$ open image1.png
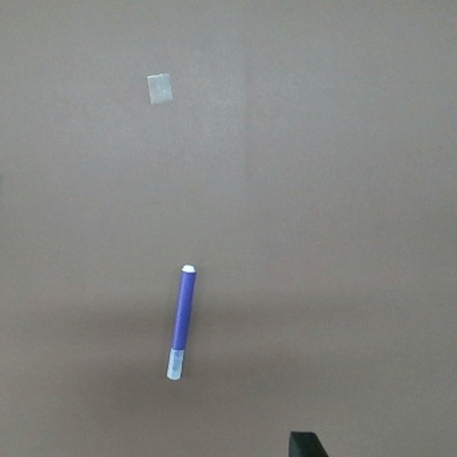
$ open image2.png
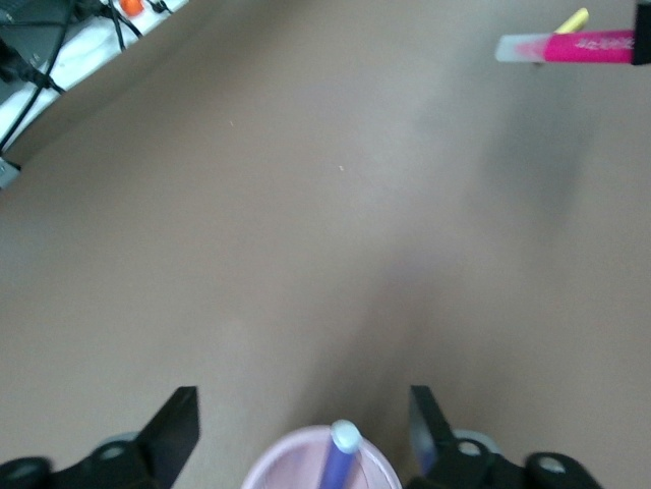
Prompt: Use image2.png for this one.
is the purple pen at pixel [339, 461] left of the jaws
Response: no

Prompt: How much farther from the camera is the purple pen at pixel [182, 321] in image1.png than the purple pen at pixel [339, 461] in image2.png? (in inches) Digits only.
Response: 14.8

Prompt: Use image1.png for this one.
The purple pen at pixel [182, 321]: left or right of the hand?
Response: right

